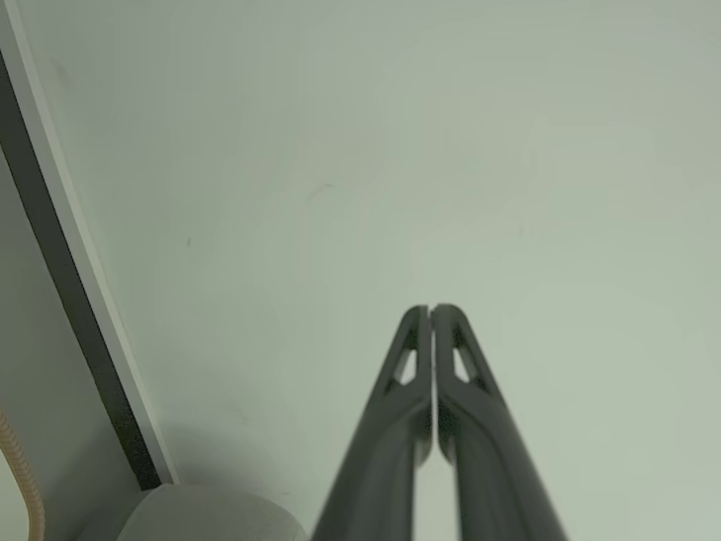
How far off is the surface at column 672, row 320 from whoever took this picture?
approximately 24.0 in
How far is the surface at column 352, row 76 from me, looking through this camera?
approximately 20.7 in
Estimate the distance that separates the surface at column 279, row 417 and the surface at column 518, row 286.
approximately 17.0 in
